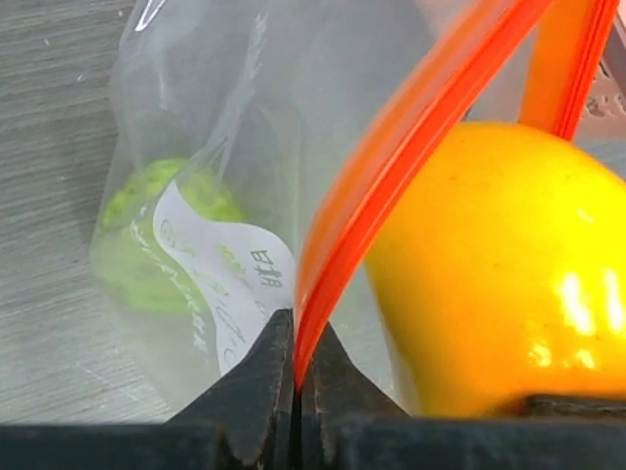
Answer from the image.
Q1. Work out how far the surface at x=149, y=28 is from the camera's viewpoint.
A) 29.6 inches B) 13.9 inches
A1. B

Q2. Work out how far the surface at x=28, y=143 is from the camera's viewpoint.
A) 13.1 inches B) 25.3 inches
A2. A

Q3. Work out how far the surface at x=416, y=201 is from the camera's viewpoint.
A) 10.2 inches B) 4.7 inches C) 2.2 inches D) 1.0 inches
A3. B

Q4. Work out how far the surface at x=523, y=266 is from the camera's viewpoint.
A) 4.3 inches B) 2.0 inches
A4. A

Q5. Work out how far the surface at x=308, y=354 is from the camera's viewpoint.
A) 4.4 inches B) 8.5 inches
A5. A

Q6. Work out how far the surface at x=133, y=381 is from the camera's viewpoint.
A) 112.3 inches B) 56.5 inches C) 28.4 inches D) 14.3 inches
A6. D

